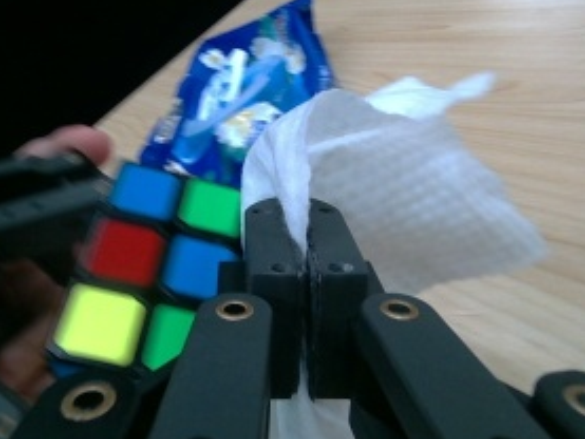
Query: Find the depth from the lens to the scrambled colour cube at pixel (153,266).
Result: 13.9 cm
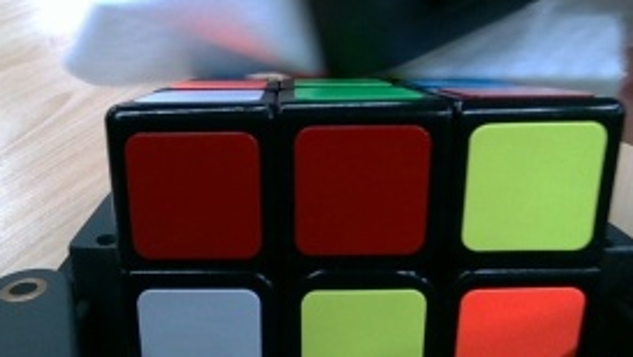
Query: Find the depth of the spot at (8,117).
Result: 25.9 cm
